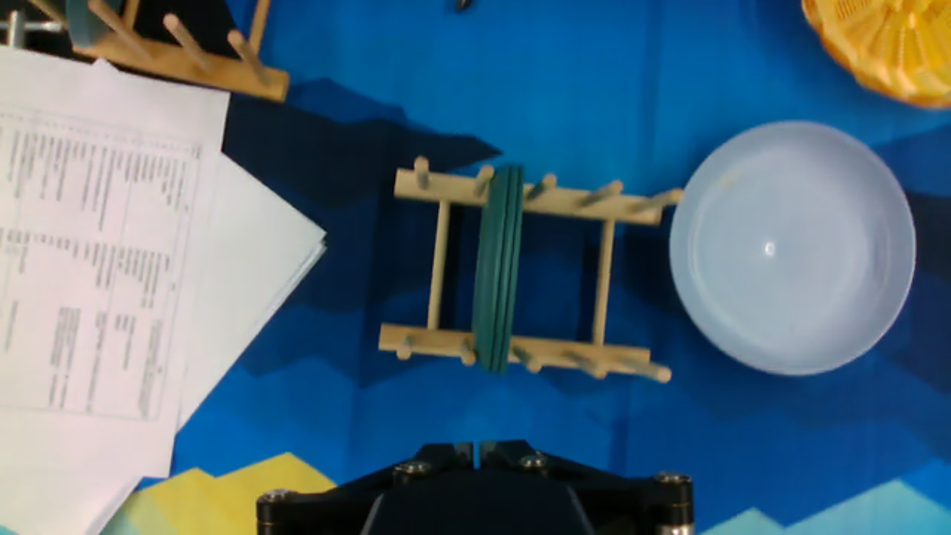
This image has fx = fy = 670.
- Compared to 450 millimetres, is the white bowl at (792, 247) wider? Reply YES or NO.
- NO
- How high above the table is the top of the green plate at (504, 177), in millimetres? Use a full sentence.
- The top of the green plate at (504, 177) is 132 millimetres above the table.
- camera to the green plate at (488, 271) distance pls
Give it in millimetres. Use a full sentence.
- From where the picture was taken, the green plate at (488, 271) is about 404 millimetres away.
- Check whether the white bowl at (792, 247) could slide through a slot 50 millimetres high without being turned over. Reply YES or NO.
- YES
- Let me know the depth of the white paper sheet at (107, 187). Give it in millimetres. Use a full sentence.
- Relative to the camera, the white paper sheet at (107, 187) sits at a depth of 498 millimetres.
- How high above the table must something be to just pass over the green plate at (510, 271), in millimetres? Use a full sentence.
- Measured up from the table, the highest point of the green plate at (510, 271) is at 132 millimetres.
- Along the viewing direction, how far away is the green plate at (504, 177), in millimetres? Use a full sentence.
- The green plate at (504, 177) sits 421 millimetres from the camera.
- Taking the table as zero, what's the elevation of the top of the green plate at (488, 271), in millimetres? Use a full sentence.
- The top of the green plate at (488, 271) is 127 millimetres above the table.
